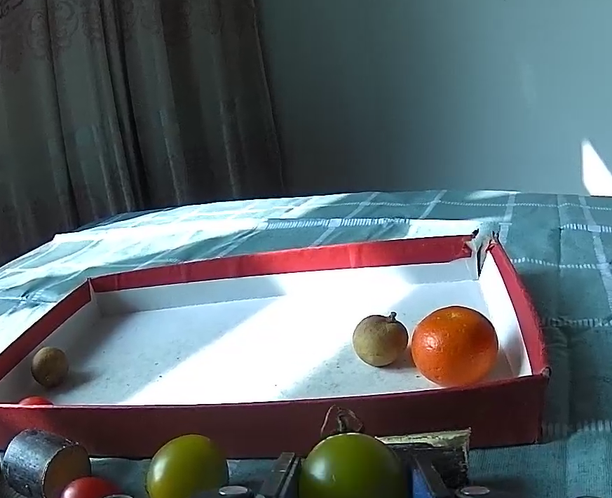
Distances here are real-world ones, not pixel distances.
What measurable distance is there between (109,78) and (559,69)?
0.977m

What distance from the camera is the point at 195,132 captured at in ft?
4.493

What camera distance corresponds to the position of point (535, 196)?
24.17 inches

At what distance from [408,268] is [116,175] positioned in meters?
0.915

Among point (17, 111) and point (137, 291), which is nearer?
point (137, 291)

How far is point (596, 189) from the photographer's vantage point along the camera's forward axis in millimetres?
995

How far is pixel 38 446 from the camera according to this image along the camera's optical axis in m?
0.202

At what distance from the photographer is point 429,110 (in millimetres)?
1207

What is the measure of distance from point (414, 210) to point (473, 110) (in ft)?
2.137

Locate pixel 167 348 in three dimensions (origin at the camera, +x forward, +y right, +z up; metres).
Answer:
(0.342, -0.095, -0.065)

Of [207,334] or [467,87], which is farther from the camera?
[467,87]

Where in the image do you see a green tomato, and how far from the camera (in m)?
(354, 491), 0.118 m

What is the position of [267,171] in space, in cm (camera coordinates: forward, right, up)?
(152.7, -11.4, 22.8)

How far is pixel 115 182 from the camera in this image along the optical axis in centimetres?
111.5

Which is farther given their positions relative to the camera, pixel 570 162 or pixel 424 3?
pixel 424 3

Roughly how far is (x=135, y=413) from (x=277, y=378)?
0.091m

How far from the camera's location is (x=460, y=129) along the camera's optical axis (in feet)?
3.842

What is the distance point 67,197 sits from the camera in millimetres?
1075
